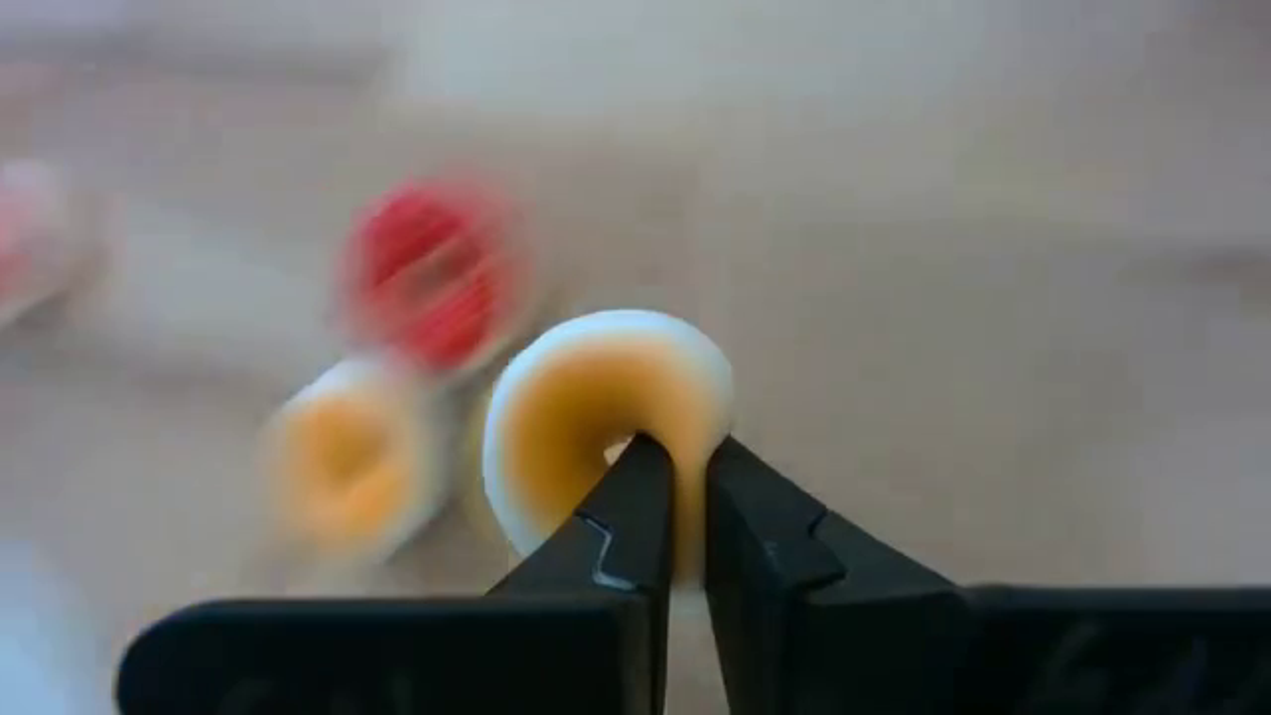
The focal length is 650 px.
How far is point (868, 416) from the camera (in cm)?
14.4
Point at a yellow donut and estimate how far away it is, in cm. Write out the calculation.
Position in the image: (598, 406)
Opposite edges: (486, 424), (717, 444)
Size in the image = sqrt((717 - 486)^2 + (444 - 424)^2) = 232 px
Actual size: about 3.8 cm
Distance from the camera = focal length * actual size / size in the image = 650 * 3.8 / 232 = 10.6 cm
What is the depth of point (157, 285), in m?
0.215
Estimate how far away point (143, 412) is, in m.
0.219
